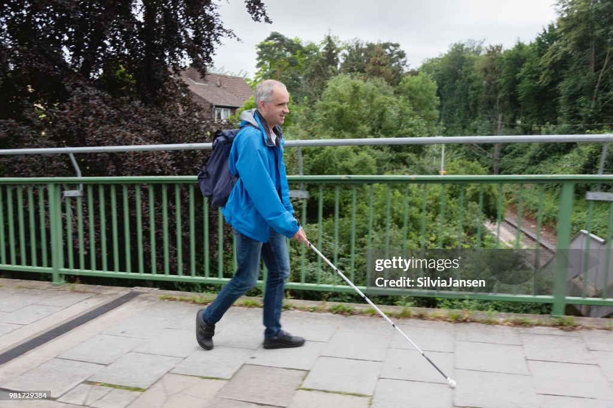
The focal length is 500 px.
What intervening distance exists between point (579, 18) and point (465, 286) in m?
50.6

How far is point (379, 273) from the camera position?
4559mm

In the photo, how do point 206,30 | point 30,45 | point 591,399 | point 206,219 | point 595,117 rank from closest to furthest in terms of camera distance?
point 591,399, point 206,219, point 30,45, point 206,30, point 595,117

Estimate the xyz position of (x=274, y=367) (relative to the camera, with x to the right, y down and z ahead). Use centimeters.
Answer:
(-22, 110, 338)

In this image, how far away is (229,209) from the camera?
342 cm

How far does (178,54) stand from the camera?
9.21 metres

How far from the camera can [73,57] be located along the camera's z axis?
831 cm

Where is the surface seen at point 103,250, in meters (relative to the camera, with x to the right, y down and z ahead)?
(-2.11, 0.49, 5.19)

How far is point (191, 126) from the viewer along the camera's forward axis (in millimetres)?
8000

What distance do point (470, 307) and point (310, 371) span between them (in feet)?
5.88

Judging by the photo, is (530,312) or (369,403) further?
(530,312)

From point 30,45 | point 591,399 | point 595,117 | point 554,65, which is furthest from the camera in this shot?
point 554,65

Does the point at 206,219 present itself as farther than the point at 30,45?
No

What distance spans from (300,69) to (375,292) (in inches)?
2728

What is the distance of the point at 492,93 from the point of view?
75.2 m

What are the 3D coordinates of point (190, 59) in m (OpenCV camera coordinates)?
(-2.19, -2.74, 9.48)

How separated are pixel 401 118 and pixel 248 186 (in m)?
27.6

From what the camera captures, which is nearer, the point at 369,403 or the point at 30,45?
the point at 369,403

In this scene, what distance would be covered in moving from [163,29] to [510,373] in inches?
313

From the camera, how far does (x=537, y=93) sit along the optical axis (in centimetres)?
5541

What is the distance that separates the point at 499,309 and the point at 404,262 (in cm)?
116

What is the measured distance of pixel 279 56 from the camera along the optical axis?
69250 millimetres

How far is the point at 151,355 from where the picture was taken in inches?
141
